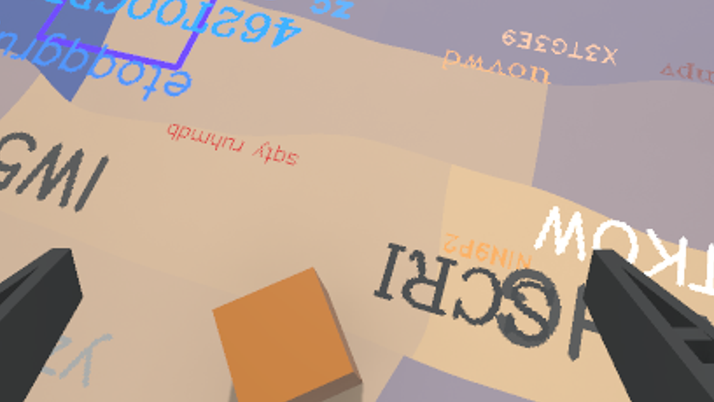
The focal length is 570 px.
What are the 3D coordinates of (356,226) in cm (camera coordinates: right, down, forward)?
(0.0, 0.8, 18.6)

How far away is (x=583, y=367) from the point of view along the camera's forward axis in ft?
0.537

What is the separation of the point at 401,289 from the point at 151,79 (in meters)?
0.124

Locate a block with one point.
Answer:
[286,348]

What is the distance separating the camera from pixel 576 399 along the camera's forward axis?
16.1 centimetres

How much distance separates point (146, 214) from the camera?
194 millimetres

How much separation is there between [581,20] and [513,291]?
10.7 centimetres

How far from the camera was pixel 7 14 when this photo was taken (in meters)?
0.236

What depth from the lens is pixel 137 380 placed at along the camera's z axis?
17.4 cm

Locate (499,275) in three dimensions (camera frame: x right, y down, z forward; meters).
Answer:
(0.043, 0.022, 0.176)

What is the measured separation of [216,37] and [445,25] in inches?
3.52

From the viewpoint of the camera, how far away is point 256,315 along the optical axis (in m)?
0.149

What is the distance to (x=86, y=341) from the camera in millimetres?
180

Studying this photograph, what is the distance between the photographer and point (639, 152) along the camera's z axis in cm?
18.6
